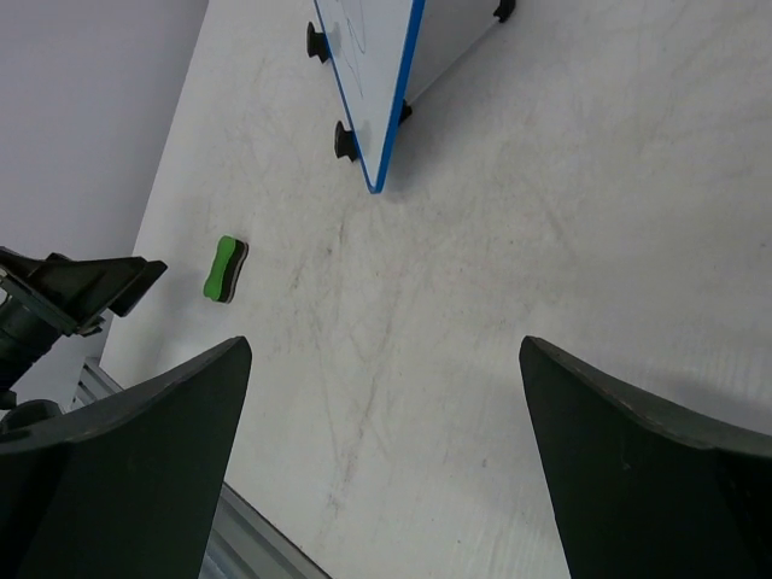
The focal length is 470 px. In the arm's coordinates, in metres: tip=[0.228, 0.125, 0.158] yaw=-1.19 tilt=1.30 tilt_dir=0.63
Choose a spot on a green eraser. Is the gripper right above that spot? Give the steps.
Green eraser: pixel (232, 250)
Spot straight below the gripper: (567, 393)
Offset right in the picture ≈ -0.336 m
Offset up in the picture ≈ 0.176 m
Picture right, in the arm's axes = (cos(yaw), sin(yaw)) = (cos(-1.19), sin(-1.19)) = (0.372, -0.928)
Picture up, in the arm's axes = (-sin(yaw), cos(yaw)) = (0.928, 0.372)
Move = offset right · picture right + offset up · picture up = -0.336 · (0.372, -0.928) + 0.176 · (0.928, 0.372) = (0.038, 0.377) m
Goal = tip + move = (0.228, 0.125) + (0.038, 0.377) = (0.266, 0.502) m
Distance to move = √(0.038² + 0.377²) = 0.379 m
Lined up (within 0.02 m)? 0.379 ≥ 0.02, so no
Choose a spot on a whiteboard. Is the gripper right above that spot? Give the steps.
Whiteboard: pixel (370, 33)
Spot straight below the gripper: (567, 393)
Offset right in the picture ≈ -0.073 m
Offset up in the picture ≈ 0.242 m
Picture right, in the arm's axes = (cos(yaw), sin(yaw)) = (cos(-1.19), sin(-1.19)) = (0.372, -0.928)
Picture up, in the arm's axes = (-sin(yaw), cos(yaw)) = (0.928, 0.372)
Move = offset right · picture right + offset up · picture up = -0.073 · (0.372, -0.928) + 0.242 · (0.928, 0.372) = (0.197, 0.158) m
Goal = tip + move = (0.228, 0.125) + (0.197, 0.158) = (0.425, 0.283) m
Distance to move = √(0.197² + 0.158²) = 0.253 m
Lined up (within 0.02 m)? 0.253 ≥ 0.02, so no
